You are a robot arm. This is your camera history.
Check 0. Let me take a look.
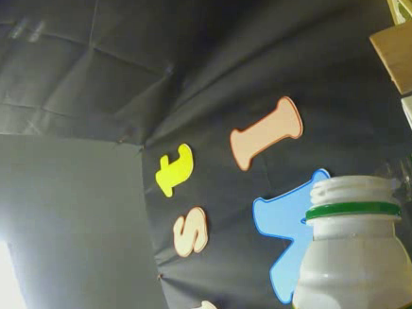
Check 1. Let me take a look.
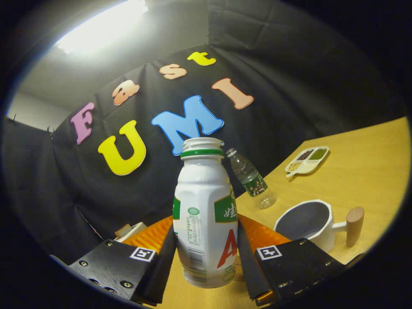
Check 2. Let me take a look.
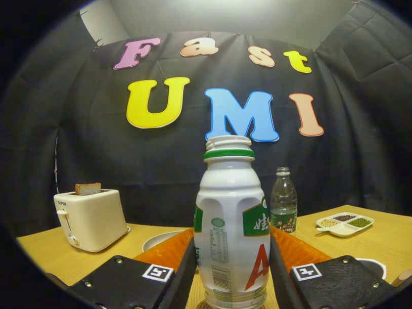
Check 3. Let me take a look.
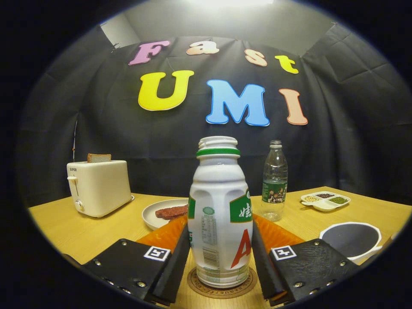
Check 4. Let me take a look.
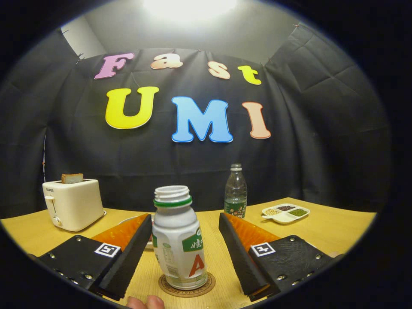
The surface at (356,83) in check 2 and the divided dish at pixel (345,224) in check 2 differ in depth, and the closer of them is the divided dish at pixel (345,224) in check 2.
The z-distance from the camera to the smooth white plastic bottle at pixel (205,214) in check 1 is 0.09 metres.
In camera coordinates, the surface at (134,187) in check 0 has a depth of 1.48 metres.
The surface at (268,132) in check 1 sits 0.78 metres from the camera.
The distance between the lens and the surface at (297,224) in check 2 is 0.43 metres.
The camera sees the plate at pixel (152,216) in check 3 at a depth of 0.28 metres.
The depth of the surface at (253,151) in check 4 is 0.79 metres.
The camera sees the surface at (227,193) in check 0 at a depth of 1.03 metres.
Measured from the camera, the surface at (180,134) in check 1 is 0.75 metres away.
